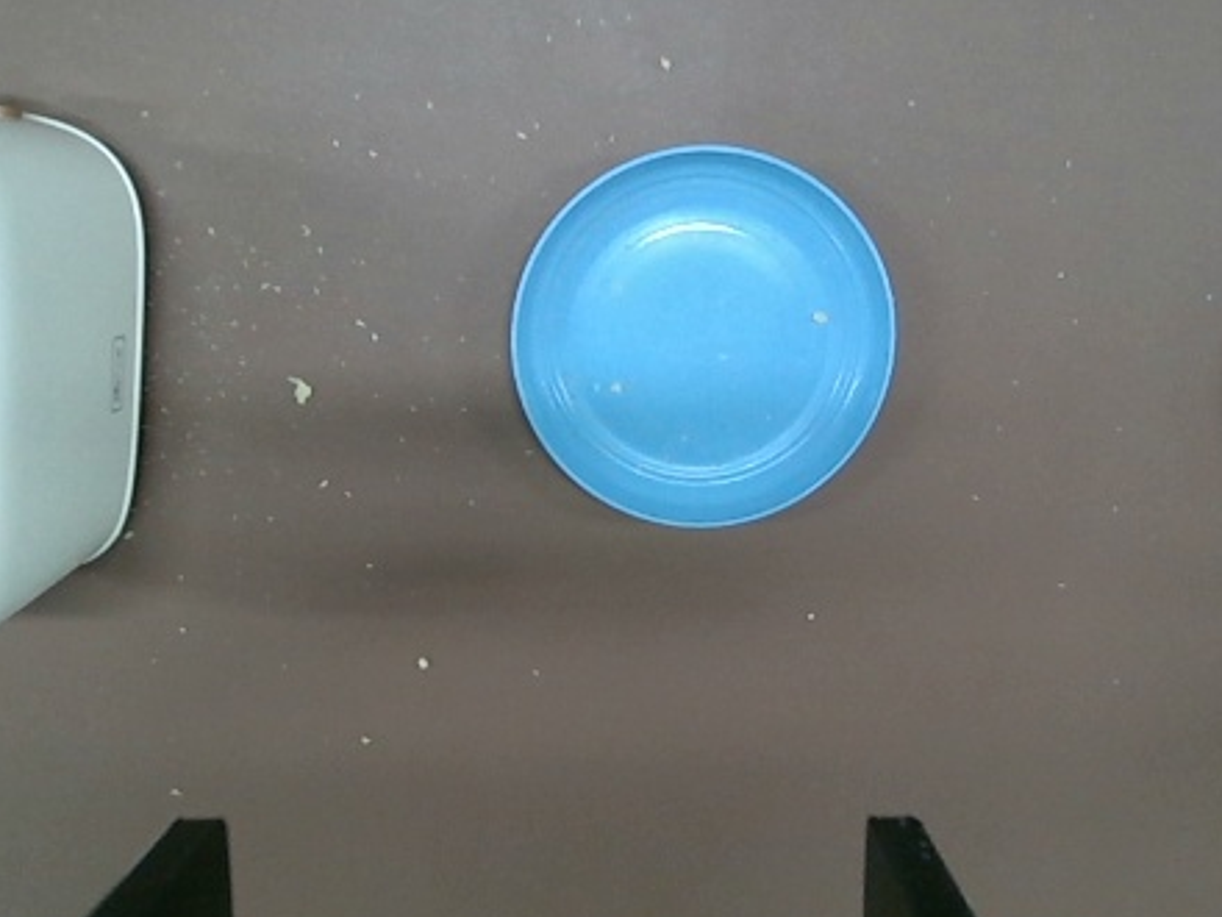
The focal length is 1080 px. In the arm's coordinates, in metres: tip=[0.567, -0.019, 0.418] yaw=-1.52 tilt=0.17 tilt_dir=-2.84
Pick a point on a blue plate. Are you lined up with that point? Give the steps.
Blue plate: pixel (701, 334)
Going straight down, the gripper lands at: (566, 355)
Offset right in the image: about 0.072 m
Offset up in the image: about 0.008 m
Image right, in the arm's axes = (cos(yaw), sin(yaw)) = (cos(-1.52), sin(-1.52)) = (0.051, -0.999)
Image up, in the arm's axes = (-sin(yaw), cos(yaw)) = (0.999, 0.051)
Move = offset right * image right + offset up * image up = 0.072 * (0.051, -0.999) + 0.008 * (0.999, 0.051) = (0.012, -0.072) m
Target = tip + move = (0.567, -0.019) + (0.012, -0.072) = (0.579, -0.091) m
Distance to move = sqrt(0.012^2 + (-0.072)^2) = 0.073 m
Lined up (within 0.02 m)? 0.073 >= 0.02, so no
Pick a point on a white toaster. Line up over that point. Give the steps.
White toaster: pixel (15, 368)
Going straight down, the gripper lands at: (566, 355)
Offset right in the image: about -0.218 m
Offset up in the image: about 0.025 m
Image right, in the arm's axes = (cos(yaw), sin(yaw)) = (cos(-1.52), sin(-1.52)) = (0.051, -0.999)
Image up, in the arm's axes = (-sin(yaw), cos(yaw)) = (0.999, 0.051)
Move = offset right * image right + offset up * image up = -0.218 * (0.051, -0.999) + 0.025 * (0.999, 0.051) = (0.014, 0.219) m
Target = tip + move = (0.567, -0.019) + (0.014, 0.219) = (0.581, 0.200) m
Distance to move = sqrt(0.014^2 + 0.219^2) = 0.219 m
Already lined up (within 0.02 m)? 0.219 >= 0.02, so no
